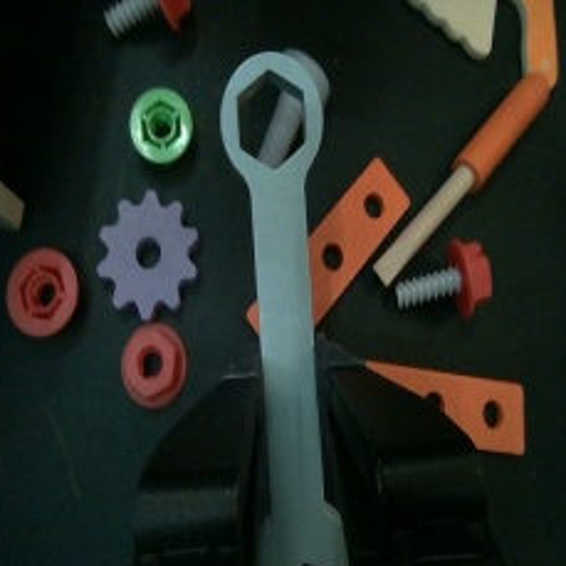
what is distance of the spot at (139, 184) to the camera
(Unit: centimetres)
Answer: It's 17.7 cm away.
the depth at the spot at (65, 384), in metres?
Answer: Looks like 0.160 m.
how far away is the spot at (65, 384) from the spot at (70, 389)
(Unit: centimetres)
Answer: Best guess: 0.3 cm.
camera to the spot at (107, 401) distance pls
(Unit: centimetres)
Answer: 16.1 cm or so.
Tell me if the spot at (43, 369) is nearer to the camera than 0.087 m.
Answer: no
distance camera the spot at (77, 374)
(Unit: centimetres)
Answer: Approximately 16.1 cm.
